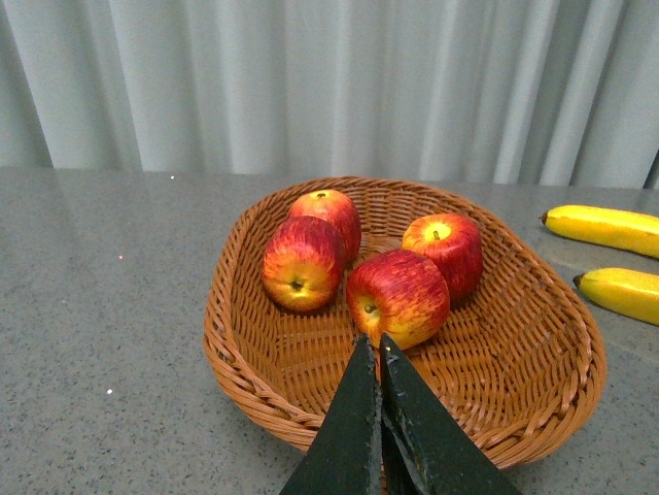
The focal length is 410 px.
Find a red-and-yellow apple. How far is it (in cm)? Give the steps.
Location: (331, 205)
Edge pixels: (304, 195), (360, 239)
Size in the image = √((360 - 304)² + (239 - 195)²) = 71 px
Physical size ≈ 6.5 cm
Distance from the camera = focal length × physical size / size in the image = 410 × 6.5 / 71 = 37.5 cm
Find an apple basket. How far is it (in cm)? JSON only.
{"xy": [513, 363], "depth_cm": 27.5}
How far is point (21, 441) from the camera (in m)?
0.240
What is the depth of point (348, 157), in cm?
64.4
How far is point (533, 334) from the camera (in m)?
0.270
